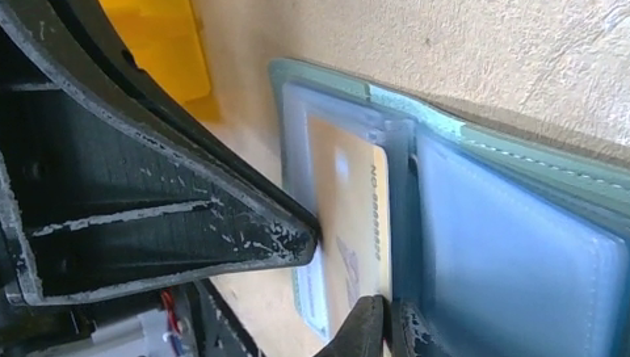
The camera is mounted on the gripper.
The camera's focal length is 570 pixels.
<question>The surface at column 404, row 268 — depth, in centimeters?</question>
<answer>about 14.3 centimeters</answer>
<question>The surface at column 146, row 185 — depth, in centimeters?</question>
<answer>about 17.5 centimeters</answer>
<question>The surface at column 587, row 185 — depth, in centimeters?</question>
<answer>about 9.7 centimeters</answer>
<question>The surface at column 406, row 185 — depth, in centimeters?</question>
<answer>about 14.1 centimeters</answer>
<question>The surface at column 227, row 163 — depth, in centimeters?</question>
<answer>about 18.1 centimeters</answer>
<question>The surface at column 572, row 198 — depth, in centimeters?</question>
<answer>about 10.0 centimeters</answer>
